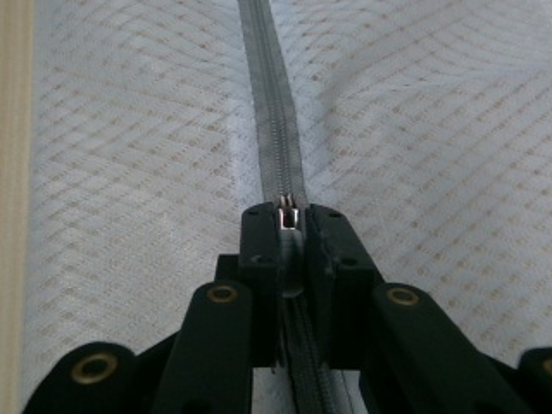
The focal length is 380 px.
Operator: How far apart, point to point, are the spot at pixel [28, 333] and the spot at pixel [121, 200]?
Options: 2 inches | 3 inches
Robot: 2 inches
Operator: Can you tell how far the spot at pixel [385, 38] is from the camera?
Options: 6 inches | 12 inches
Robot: 6 inches
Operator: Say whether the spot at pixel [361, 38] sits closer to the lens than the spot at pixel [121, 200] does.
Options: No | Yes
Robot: No
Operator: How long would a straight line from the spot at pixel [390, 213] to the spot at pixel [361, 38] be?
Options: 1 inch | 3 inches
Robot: 3 inches
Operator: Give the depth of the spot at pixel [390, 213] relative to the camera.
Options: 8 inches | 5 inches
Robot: 5 inches
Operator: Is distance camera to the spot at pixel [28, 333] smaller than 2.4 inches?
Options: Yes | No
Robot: No
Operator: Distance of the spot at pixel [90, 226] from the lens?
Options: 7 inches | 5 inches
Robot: 5 inches
